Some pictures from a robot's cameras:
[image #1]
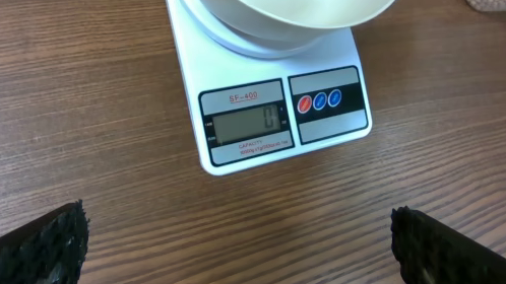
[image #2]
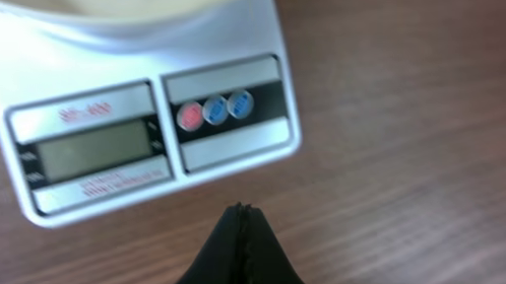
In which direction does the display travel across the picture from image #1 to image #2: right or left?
left

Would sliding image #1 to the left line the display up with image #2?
yes

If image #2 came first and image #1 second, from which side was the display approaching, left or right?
left

